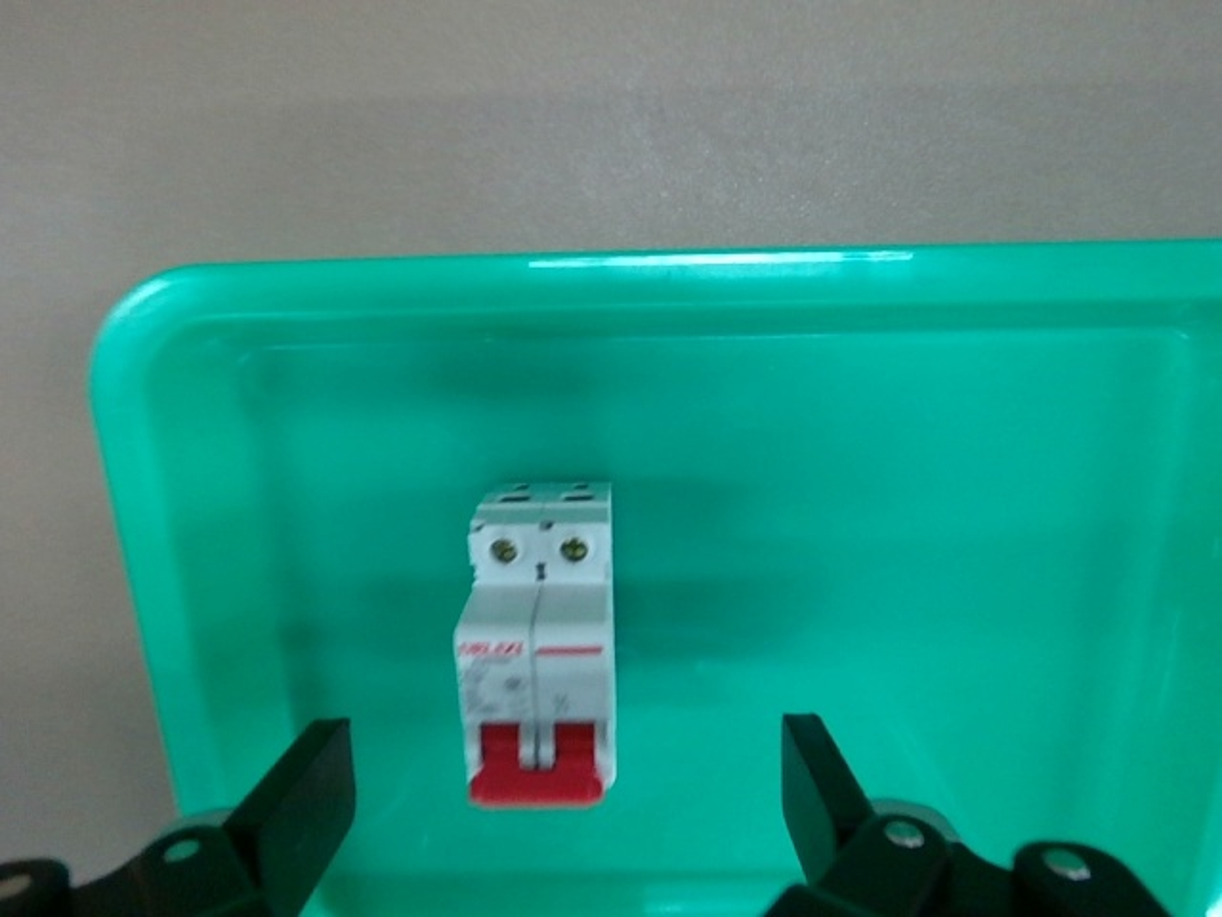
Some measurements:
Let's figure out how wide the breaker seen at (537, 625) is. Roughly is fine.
4 centimetres
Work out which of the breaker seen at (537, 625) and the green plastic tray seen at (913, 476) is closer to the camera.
the breaker
